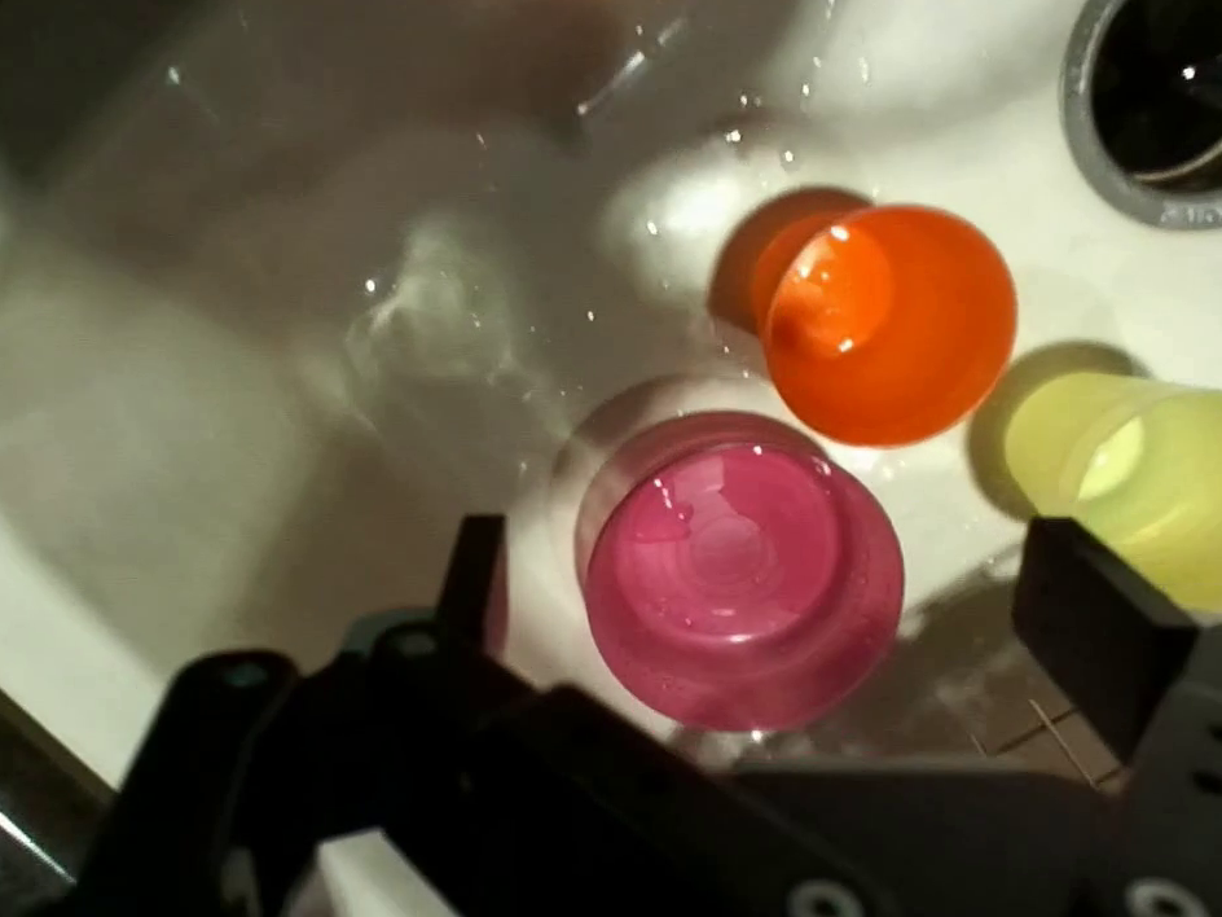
**Question:** If the orange cup seen at [879, 290] were slid sideways to the nearer side edge of the photo, which edge would it reach, right or left?
**Answer:** right

**Question:** If I put my fingers on the left side of the yellow cup seen at [1173, 461], from the camera's view, are they between the yellow cup seen at [1173, 461] and the orange cup seen at [879, 290]?
**Answer:** yes

